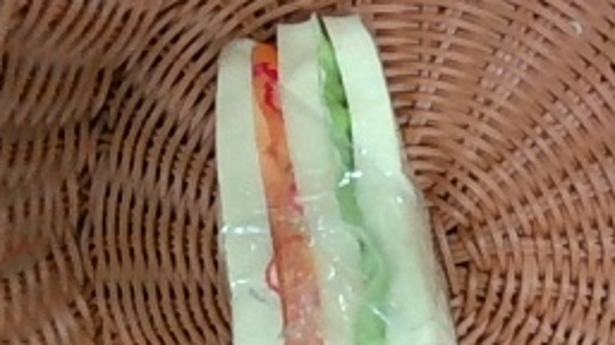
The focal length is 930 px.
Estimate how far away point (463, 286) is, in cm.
30.2
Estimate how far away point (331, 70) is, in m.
0.265
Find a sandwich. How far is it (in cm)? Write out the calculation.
Position in the image: (333, 307)
Endpoints: (231, 314), (445, 291)
Size in the image = sqrt((445 - 231)^2 + (314 - 291)^2) = 215 px
Physical size: about 5.4 cm
Depth = focal length * physical size / size in the image = 930 * 5.4 / 215 = 23.4 cm
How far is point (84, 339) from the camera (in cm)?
31.1
